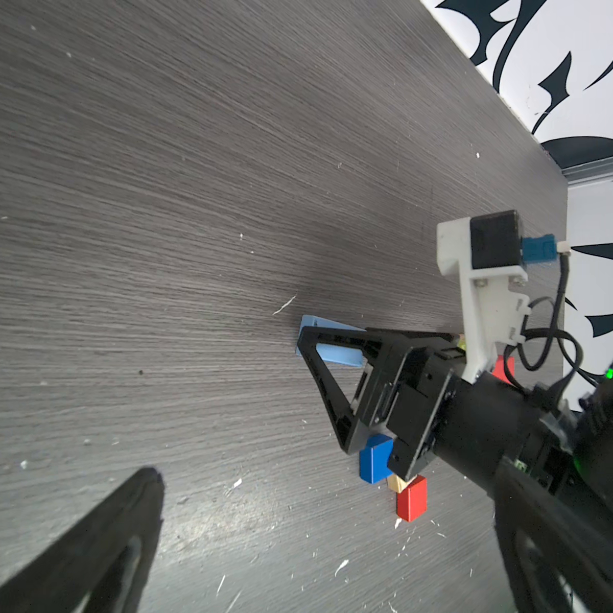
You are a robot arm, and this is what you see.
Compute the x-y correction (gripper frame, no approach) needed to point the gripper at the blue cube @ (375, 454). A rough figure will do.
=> Go 0.05 m right and 0.16 m down.
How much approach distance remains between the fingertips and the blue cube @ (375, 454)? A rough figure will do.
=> About 0.14 m, forward only.
